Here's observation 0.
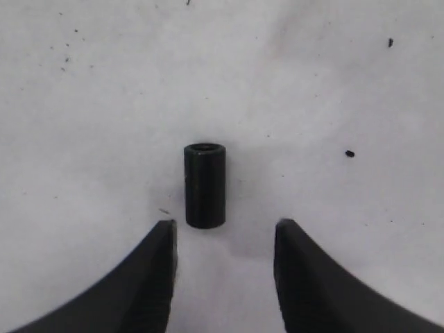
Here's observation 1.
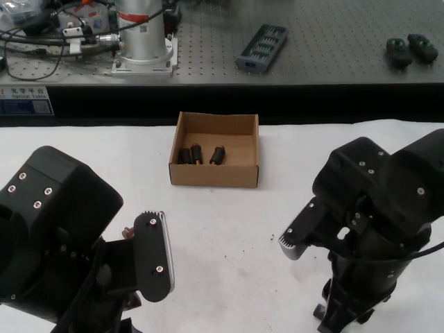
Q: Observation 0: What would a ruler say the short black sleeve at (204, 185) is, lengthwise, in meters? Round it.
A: 0.04 m
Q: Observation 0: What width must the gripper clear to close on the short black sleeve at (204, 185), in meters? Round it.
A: 0.02 m
